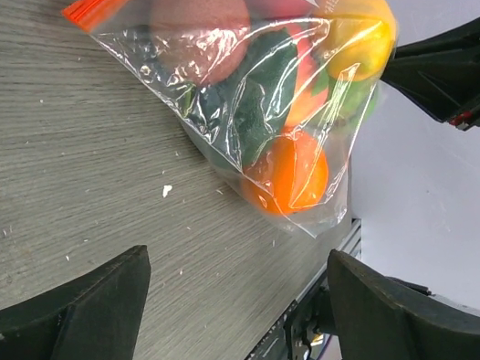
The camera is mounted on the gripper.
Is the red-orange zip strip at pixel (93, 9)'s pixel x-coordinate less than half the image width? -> Yes.
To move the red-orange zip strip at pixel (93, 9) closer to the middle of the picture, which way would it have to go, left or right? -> Right.
